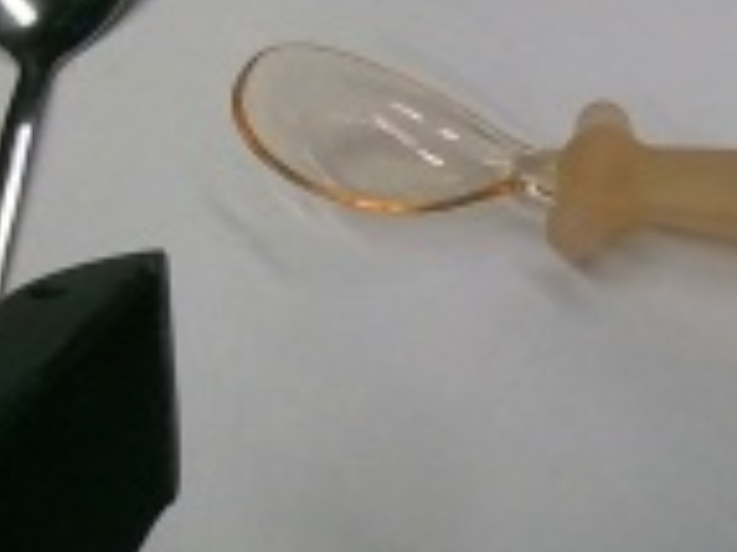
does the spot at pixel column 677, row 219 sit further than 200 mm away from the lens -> No
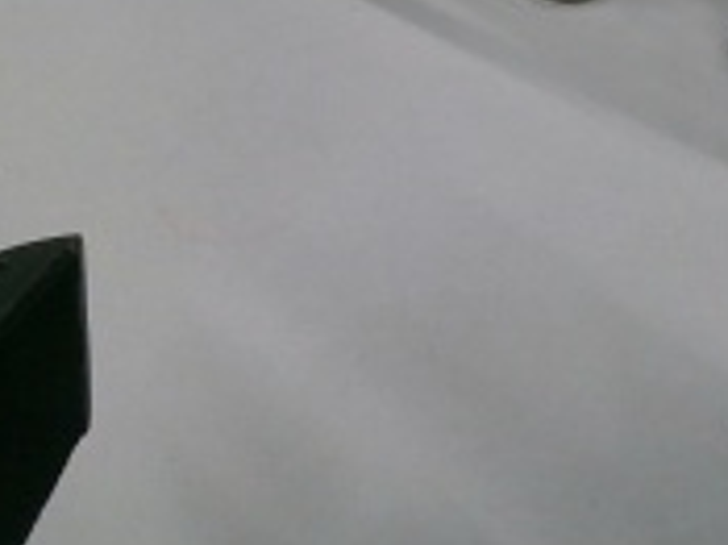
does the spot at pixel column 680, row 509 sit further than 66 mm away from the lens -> Yes
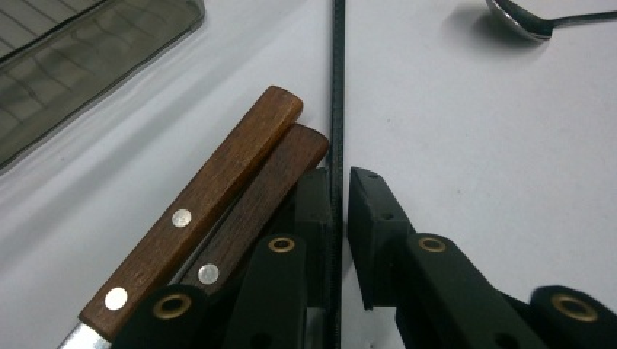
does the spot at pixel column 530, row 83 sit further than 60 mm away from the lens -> Yes
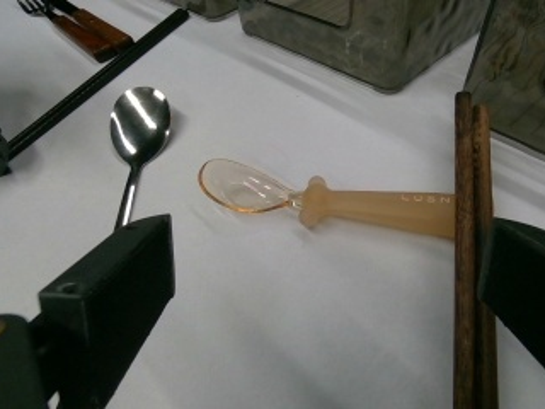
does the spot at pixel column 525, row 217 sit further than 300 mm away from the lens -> No
